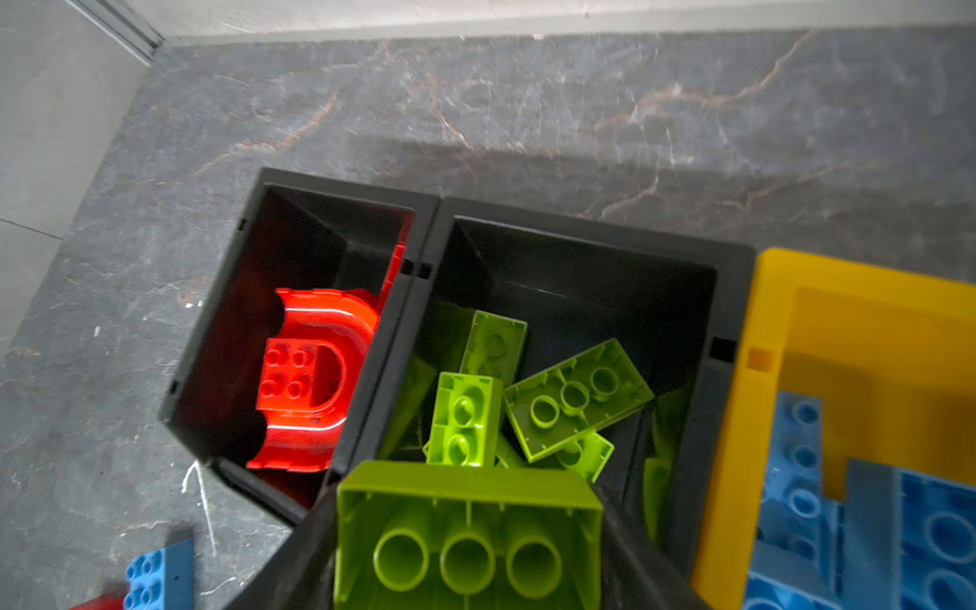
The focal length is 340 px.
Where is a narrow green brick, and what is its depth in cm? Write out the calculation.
Position in the image: (591, 390)
Endpoints: (514, 428), (636, 370)
Span in the image = √((636 - 514)² + (428 - 370)²) = 135 px
Real span ≈ 6.4 cm
Depth = focal length · real span / span in the image = 340 · 6.4 / 135 = 16.1 cm
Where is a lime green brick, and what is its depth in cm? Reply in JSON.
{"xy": [496, 337], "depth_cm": 19.5}
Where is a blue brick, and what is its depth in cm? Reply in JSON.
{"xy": [160, 570], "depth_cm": 22.9}
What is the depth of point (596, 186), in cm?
21.6
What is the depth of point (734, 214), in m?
0.188
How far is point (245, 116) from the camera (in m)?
0.351
